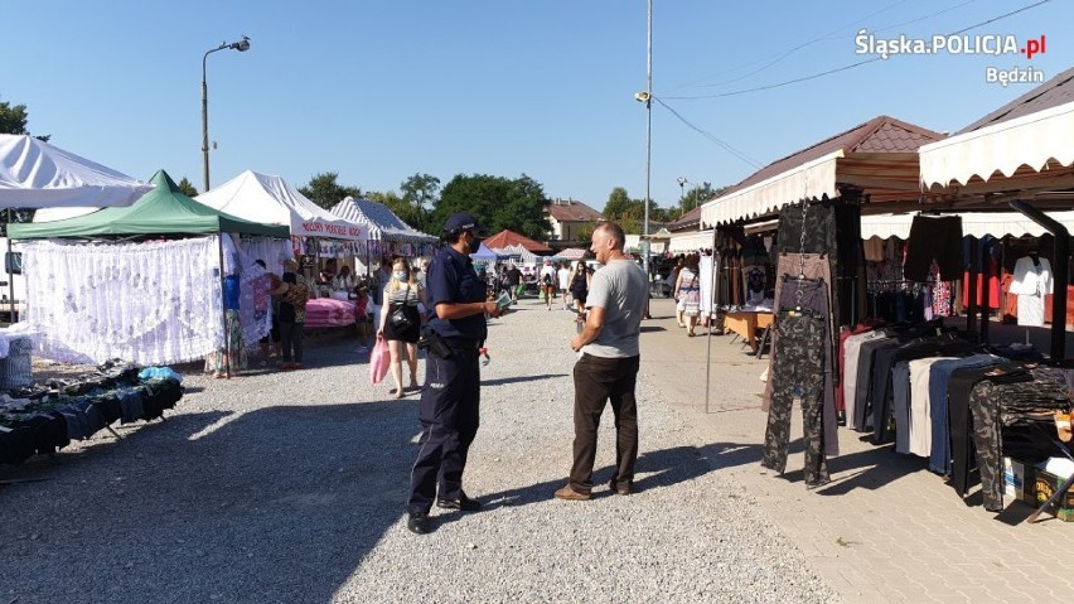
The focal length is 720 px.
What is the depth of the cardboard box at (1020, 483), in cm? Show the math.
Edges: (1005, 457), (1031, 503)
Real size ≈ 33.7 cm
Apparent size = √((1031 - 1005)² + (503 - 457)²) = 53 px
Depth = focal length × real size / apparent size = 720 × 33.7 / 53 = 457.8 cm
